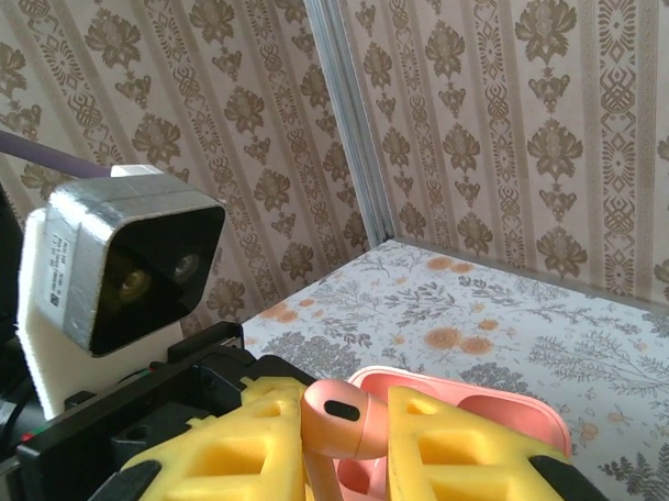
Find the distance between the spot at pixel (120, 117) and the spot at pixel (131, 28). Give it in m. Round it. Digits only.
0.12
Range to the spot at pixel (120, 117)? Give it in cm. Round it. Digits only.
59
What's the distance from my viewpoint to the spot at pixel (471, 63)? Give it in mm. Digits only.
541
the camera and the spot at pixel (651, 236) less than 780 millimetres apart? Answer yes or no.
yes
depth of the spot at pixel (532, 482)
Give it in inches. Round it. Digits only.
2
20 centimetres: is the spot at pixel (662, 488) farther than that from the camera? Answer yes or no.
yes
